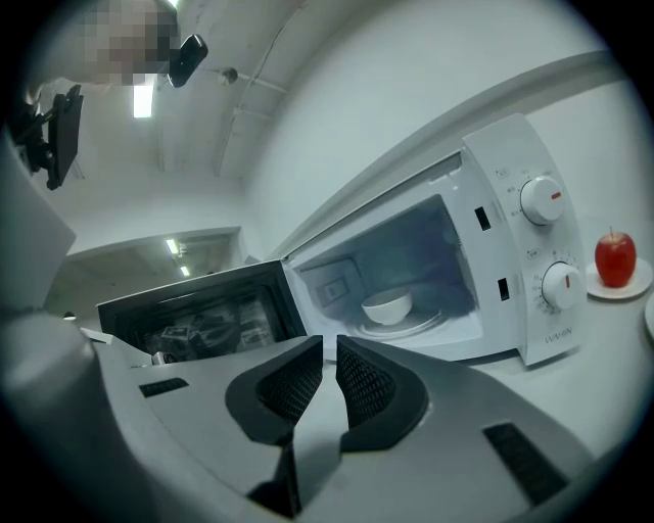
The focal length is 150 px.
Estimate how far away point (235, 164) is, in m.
2.110
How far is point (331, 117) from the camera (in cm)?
97.0
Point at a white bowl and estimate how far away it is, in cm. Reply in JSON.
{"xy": [386, 305], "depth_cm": 24.3}
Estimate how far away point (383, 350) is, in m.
0.075
